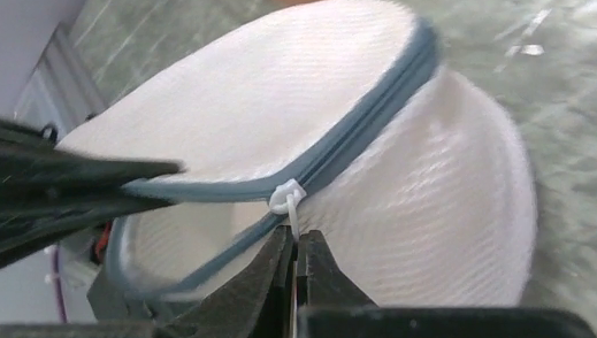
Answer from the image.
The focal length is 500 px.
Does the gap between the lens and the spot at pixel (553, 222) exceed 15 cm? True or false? True
